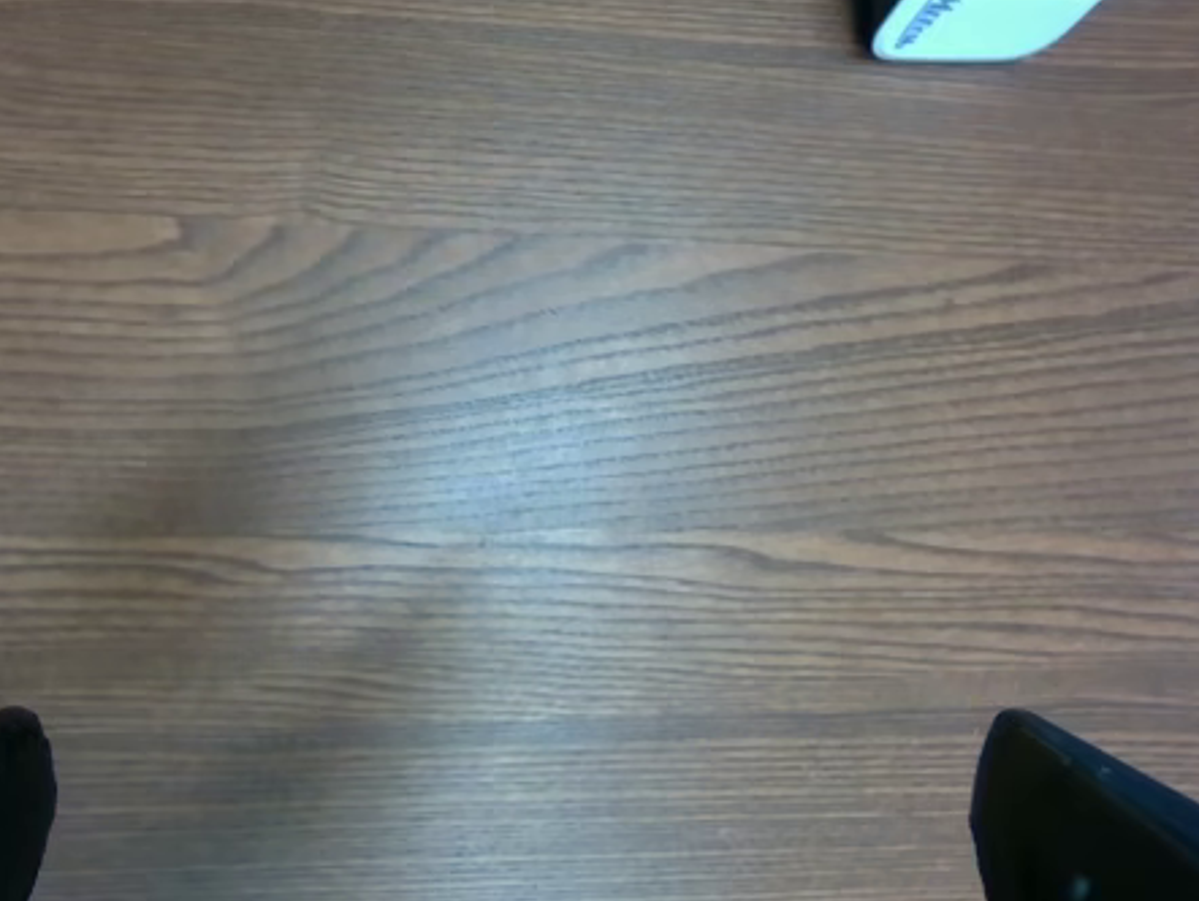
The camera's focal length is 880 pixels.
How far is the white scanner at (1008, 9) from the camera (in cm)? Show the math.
Actual span ≈ 8.9 cm
Endpoints: (866, 9), (1091, 9)
Span in the image = 1091 − 866 = 225 px
Depth = focal length × actual span / span in the image = 880 × 8.9 / 225 = 34.8 cm
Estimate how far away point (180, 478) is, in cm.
32.8
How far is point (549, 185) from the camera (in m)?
0.36
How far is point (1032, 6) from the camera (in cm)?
35.6
